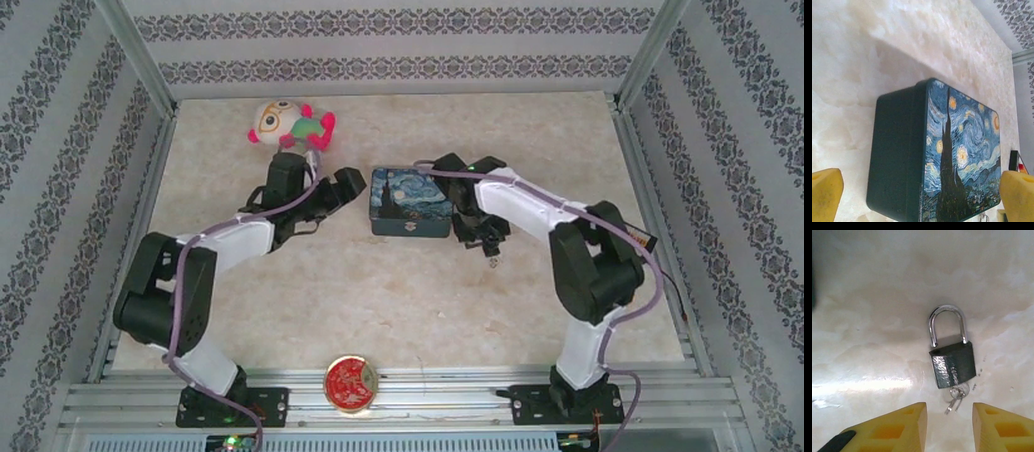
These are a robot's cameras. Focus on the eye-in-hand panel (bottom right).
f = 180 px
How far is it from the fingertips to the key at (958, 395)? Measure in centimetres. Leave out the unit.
6.3
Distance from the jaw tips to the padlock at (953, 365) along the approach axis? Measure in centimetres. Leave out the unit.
4.2
